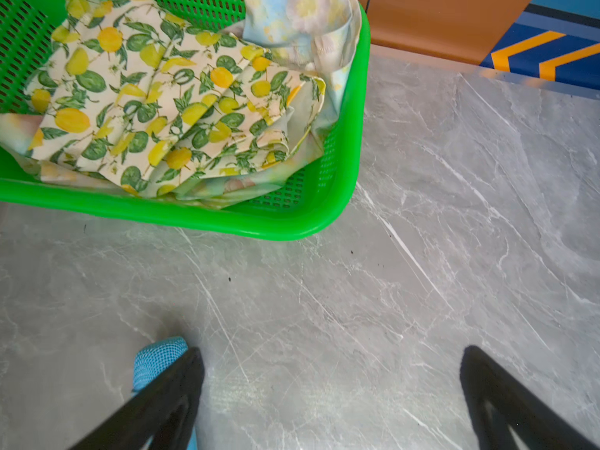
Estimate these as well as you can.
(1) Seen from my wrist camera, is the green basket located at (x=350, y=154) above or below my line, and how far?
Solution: Up by 1.1 in
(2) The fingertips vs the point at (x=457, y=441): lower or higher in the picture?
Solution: Higher
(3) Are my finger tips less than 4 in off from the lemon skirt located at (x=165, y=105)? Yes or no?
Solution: No
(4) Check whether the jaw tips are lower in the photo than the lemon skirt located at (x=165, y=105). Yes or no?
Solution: Yes
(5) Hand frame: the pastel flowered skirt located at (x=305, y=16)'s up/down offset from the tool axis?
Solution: Up by 5.5 in
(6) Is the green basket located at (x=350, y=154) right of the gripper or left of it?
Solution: Right
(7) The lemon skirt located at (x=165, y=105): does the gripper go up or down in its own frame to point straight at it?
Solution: Up
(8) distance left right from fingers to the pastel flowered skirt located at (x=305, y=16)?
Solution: Left by 1.2 in
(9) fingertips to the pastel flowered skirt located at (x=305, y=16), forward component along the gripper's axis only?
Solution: 11.0 in
